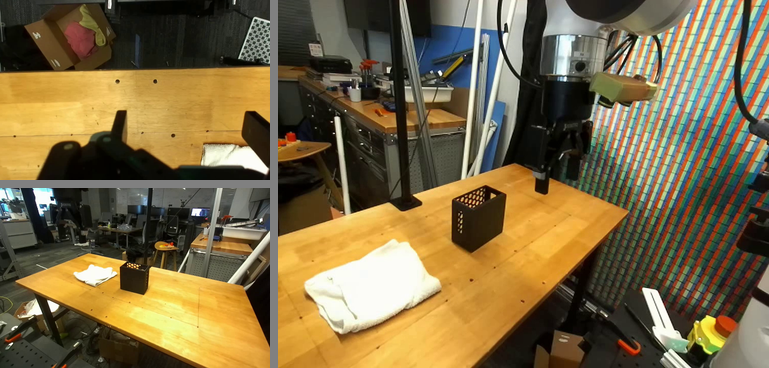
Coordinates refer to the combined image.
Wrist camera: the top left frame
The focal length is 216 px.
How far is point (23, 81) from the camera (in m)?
0.46
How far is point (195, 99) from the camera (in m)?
0.47
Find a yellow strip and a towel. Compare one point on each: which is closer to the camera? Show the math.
Yellow strip: at (91, 22), depth ≈ 112.3 cm
Towel: at (220, 153), depth ≈ 48.8 cm
Compare the depths: 48.8 < 112.3
Answer: towel
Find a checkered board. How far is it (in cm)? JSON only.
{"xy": [262, 41], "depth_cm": 126.9}
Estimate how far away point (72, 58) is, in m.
1.11
